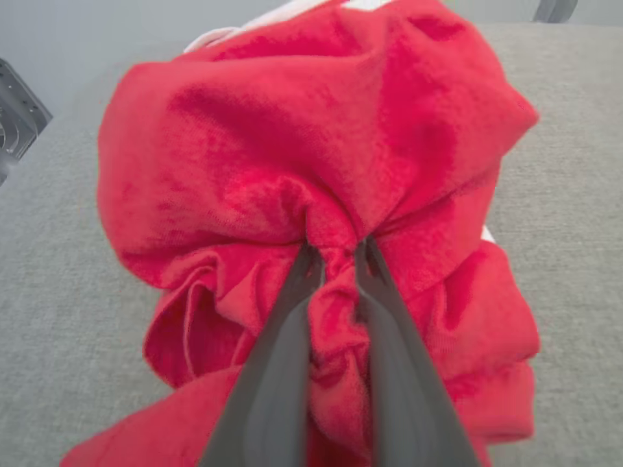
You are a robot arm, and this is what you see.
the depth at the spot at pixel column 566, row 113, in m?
0.18 m
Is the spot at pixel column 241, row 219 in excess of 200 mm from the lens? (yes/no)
no
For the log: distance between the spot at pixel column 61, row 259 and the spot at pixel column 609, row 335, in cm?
24 cm
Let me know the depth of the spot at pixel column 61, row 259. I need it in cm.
16 cm
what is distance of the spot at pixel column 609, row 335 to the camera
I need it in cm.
11 cm
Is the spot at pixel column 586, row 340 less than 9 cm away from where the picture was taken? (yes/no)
no
